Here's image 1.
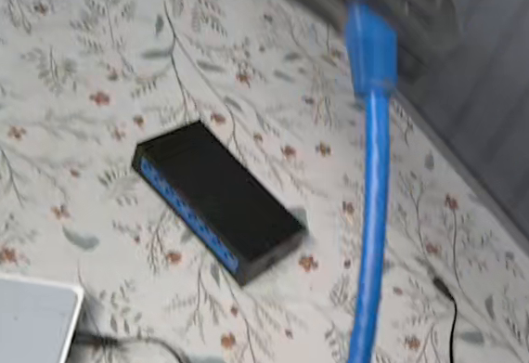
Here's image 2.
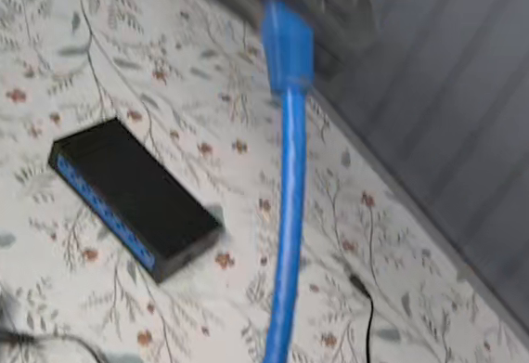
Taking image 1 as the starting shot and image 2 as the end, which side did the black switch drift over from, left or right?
right
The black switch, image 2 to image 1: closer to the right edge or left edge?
right edge
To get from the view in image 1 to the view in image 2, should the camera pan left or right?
right
